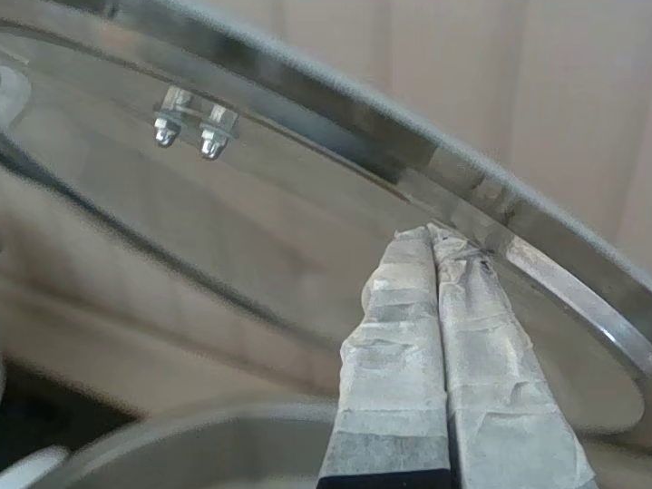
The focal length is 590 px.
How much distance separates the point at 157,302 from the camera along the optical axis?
0.617 metres

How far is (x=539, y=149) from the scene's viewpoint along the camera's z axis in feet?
1.066

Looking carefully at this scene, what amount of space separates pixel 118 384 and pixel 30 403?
8.1 centimetres

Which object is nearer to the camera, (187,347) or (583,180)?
(583,180)

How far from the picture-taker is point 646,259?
1.040 ft

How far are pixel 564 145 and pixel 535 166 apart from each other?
0.068ft

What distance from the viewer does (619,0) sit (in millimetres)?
273

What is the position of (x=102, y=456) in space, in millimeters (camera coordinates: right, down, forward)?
(-133, 127, 355)

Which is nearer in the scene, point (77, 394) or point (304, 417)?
point (304, 417)

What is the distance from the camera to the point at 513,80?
0.316 m

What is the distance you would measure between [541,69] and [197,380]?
44.9 centimetres

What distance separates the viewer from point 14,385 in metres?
0.626

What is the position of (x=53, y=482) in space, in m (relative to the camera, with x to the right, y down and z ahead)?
(-0.154, 0.135, 0.340)

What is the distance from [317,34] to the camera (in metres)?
0.371

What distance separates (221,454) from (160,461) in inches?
1.55

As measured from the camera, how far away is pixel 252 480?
1.324ft

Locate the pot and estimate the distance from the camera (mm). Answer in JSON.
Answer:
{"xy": [213, 453], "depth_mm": 392}

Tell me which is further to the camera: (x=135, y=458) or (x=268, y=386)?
(x=268, y=386)
